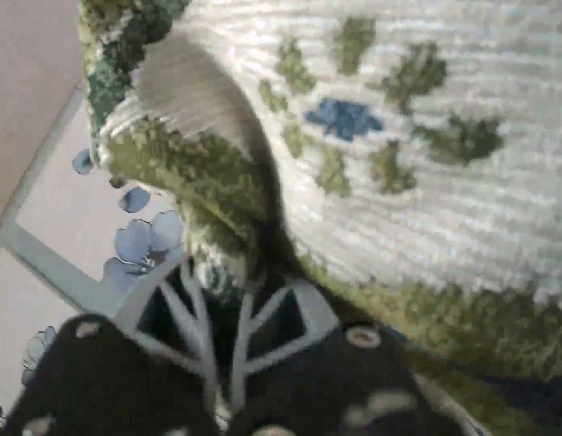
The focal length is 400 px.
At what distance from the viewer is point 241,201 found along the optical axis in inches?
3.94

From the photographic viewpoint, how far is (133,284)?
105.4cm

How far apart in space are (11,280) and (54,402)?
4.664ft

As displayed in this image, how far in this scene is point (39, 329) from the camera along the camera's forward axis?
43.46 inches

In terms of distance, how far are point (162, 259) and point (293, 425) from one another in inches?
40.65

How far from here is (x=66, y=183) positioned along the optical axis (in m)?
1.230

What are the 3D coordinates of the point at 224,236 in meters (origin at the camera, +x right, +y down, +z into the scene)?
(-0.014, 0.005, 0.100)

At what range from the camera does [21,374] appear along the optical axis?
3.537ft

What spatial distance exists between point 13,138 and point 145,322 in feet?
5.350

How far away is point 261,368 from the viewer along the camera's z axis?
78 millimetres

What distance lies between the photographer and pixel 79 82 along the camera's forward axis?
1501 millimetres

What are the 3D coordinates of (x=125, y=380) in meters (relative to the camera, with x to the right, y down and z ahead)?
(-0.027, 0.030, 0.070)

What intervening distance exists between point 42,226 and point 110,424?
1376 millimetres

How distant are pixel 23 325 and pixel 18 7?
3.671ft

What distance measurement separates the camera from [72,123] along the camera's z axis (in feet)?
4.283

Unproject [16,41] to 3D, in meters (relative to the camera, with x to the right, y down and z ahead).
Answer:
(-0.972, -0.630, 1.213)

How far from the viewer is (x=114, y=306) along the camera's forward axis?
105.7 cm
